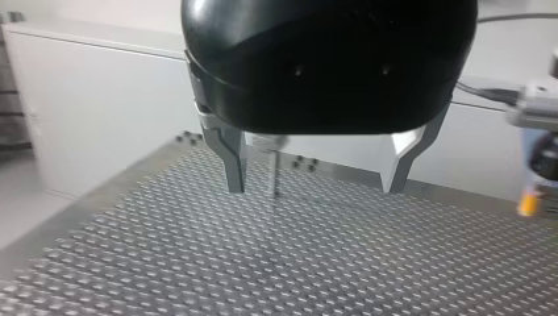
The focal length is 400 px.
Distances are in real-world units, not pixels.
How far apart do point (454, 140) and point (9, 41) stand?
1525mm

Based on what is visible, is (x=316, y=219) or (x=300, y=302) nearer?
(x=300, y=302)

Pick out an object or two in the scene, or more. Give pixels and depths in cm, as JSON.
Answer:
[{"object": "thin post", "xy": [274, 169], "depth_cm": 61.2}]

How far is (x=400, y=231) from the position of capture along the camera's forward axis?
0.576 meters

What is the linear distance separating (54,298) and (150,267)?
100mm

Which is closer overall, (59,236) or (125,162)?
(59,236)

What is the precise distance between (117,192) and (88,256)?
0.144 metres

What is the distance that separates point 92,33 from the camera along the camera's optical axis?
4.422 feet

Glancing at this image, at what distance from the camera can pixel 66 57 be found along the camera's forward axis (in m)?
1.387

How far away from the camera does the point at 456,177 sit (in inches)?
41.11

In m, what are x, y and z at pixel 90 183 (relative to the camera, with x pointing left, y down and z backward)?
(0.804, 0.055, -1.668)

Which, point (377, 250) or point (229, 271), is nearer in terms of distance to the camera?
point (229, 271)

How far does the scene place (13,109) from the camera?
6.349ft

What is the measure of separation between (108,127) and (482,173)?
125.0 centimetres

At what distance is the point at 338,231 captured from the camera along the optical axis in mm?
565

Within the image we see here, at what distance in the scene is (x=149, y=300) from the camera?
0.427 meters

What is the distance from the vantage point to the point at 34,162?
6.731ft

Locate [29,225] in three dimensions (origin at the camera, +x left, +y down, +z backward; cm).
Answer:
(102.1, 22.3, -161.3)
